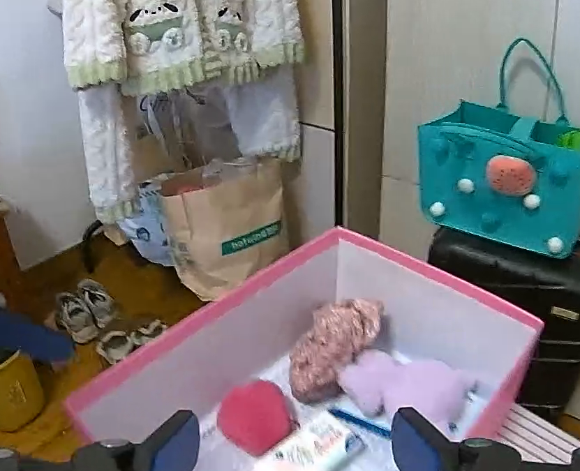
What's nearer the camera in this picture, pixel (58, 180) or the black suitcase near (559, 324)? When pixel (58, 180) and the black suitcase near (559, 324) are compared by distance to the camera, the closer is the black suitcase near (559, 324).
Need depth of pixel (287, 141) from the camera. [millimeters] From where the picture was taken, pixel (287, 141) is about 1408mm away.
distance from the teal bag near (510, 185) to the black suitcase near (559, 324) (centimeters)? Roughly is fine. The vector from the teal bag near (510, 185) to the black suitcase near (559, 324) has a length of 27cm.
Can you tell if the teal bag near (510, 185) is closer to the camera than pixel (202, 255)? yes
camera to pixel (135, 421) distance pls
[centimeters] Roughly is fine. The range from the camera to pixel (135, 421) is 35cm.
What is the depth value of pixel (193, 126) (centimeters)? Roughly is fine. The estimated depth of pixel (193, 126) from the camera is 170cm.
